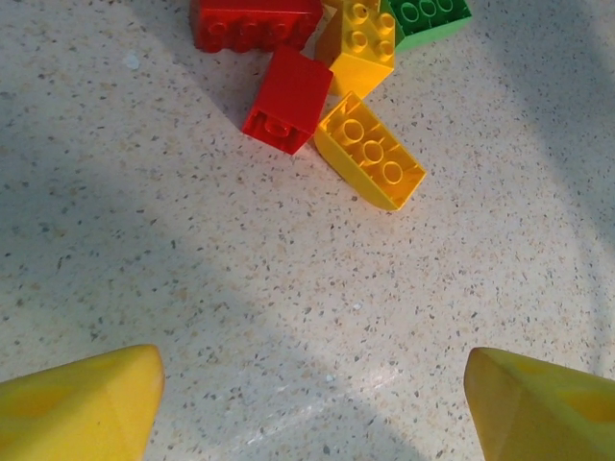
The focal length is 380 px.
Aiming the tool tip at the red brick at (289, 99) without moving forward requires 12mm left and 47mm up.
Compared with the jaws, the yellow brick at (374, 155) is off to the right.
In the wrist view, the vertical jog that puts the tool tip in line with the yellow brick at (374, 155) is 15mm up.
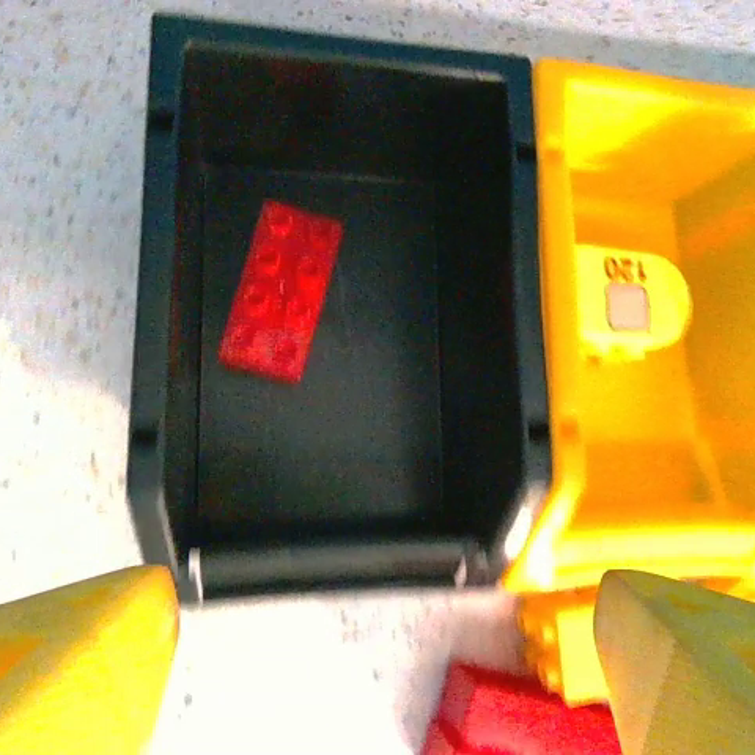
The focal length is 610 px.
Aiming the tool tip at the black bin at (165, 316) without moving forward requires 60mm left and 12mm up.
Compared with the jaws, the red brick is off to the left.
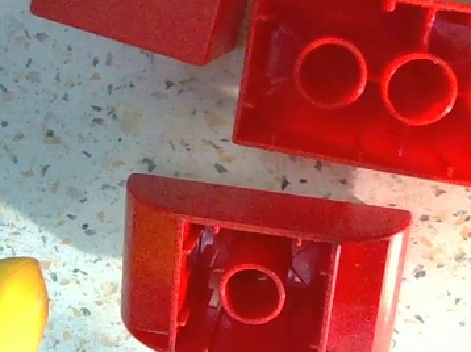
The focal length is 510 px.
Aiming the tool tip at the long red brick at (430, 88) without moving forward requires 30mm right and 33mm up.
